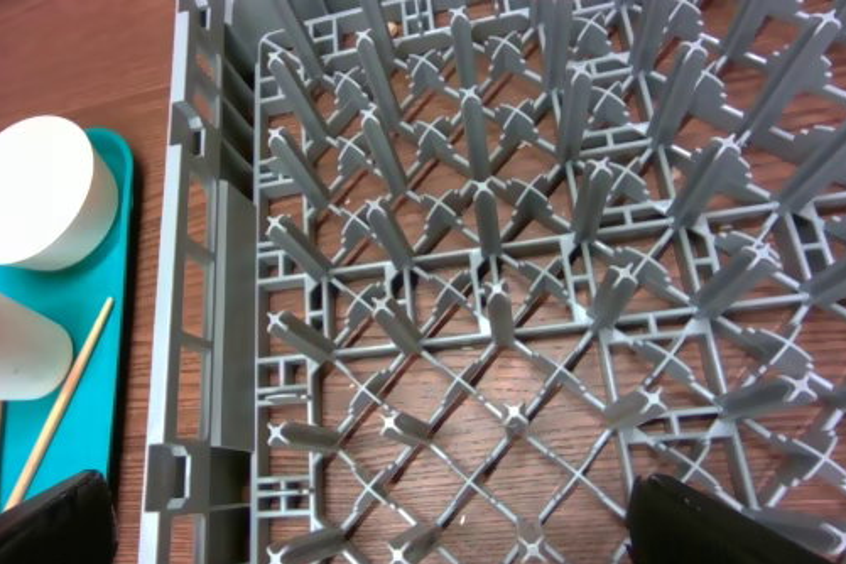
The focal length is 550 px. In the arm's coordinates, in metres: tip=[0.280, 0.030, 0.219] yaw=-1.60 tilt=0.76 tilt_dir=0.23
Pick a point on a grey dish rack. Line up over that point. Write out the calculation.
Grey dish rack: pixel (622, 61)
Spot straight below the gripper: (463, 482)
Gap right in the picture: about 0.108 m
Gap up in the picture: about 0.252 m
Picture right, in the arm's axes = (cos(yaw), sin(yaw)) = (cos(-1.60), sin(-1.60)) = (-0.029, -1.000)
Picture up, in the arm's axes = (-sin(yaw), cos(yaw)) = (1.000, -0.029)
Move = gap right * picture right + gap up * picture up = 0.108 * (-0.029, -1.000) + 0.252 * (1.000, -0.029) = (0.249, -0.115) m
Goal = tip + move = (0.280, 0.030) + (0.249, -0.115) = (0.529, -0.085) m
Length of the move = sqrt(0.249^2 + (-0.115)^2) = 0.274 m
Lined up before moving (within 0.02 m)? 0.274 >= 0.02, so no
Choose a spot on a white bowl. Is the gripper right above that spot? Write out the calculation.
White bowl: pixel (36, 195)
Spot straight below the gripper: (463, 482)
Gap right in the picture: about -0.294 m
Gap up in the picture: about 0.191 m
Picture right, in the arm's axes = (cos(yaw), sin(yaw)) = (cos(-1.60), sin(-1.60)) = (-0.029, -1.000)
Picture up, in the arm's axes = (-sin(yaw), cos(yaw)) = (1.000, -0.029)
Move = gap right * picture right + gap up * picture up = -0.294 * (-0.029, -1.000) + 0.191 * (1.000, -0.029) = (0.200, 0.288) m
Goal = tip + move = (0.280, 0.030) + (0.200, 0.288) = (0.480, 0.318) m
Length of the move = sqrt(0.200^2 + 0.288^2) = 0.351 m
Lined up (within 0.02 m)? 0.351 >= 0.02, so no
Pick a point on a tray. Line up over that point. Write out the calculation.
Tray: pixel (66, 294)
Spot straight below the gripper: (463, 482)
Gap right in the picture: about -0.296 m
Gap up in the picture: about 0.130 m
Picture right, in the arm's axes = (cos(yaw), sin(yaw)) = (cos(-1.60), sin(-1.60)) = (-0.029, -1.000)
Picture up, in the arm's axes = (-sin(yaw), cos(yaw)) = (1.000, -0.029)
Move = gap right * picture right + gap up * picture up = -0.296 * (-0.029, -1.000) + 0.130 * (1.000, -0.029) = (0.139, 0.292) m
Goal = tip + move = (0.280, 0.030) + (0.139, 0.292) = (0.419, 0.322) m
Length of the move = sqrt(0.139^2 + 0.292^2) = 0.323 m
Lined up before moving (within 0.02 m)? 0.323 >= 0.02, so no
